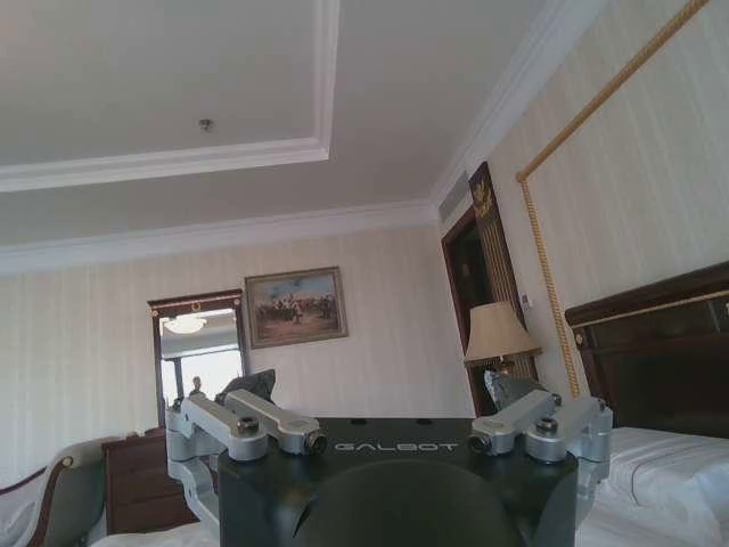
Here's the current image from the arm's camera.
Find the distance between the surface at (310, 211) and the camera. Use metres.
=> 3.91 m.
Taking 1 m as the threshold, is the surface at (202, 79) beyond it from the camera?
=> Yes.
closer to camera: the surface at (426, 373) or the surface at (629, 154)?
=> The surface at (629, 154).
